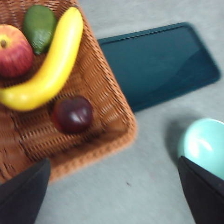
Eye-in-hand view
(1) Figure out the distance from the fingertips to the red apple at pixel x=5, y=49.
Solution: The gap is 0.251m.
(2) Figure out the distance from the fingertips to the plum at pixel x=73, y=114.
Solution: The gap is 0.176m.
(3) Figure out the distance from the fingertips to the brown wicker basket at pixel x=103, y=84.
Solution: The gap is 0.238m.
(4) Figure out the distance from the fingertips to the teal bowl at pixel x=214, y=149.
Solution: The gap is 0.353m.
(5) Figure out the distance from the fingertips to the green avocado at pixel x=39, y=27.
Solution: The gap is 0.289m.
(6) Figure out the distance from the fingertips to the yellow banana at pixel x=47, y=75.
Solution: The gap is 0.237m.
